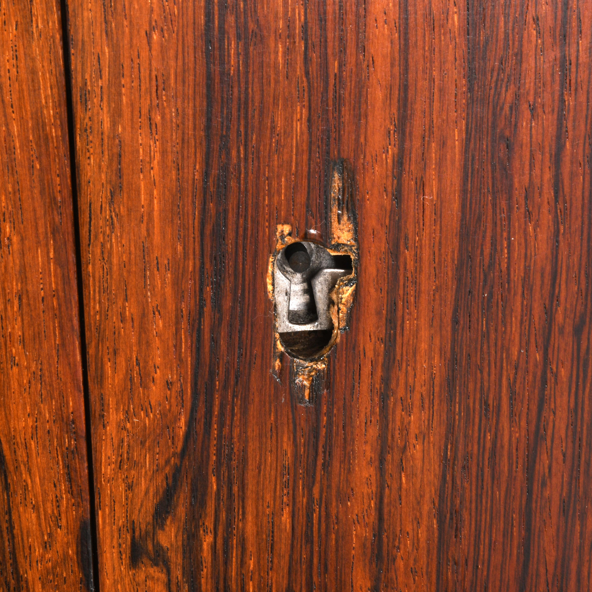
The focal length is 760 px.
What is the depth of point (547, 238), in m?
0.155
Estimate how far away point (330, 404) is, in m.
0.157
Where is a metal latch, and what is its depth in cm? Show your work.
Pixel: (306, 295)
Opposite edges: (300, 357), (312, 242)
Size in pixels = sqrt((312 - 300)^2 + (357 - 242)^2) = 116 px
True size ≈ 2.4 cm
Depth = focal length * true size / size in pixels = 760 * 2.4 / 116 = 15.7 cm
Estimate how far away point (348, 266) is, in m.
0.158
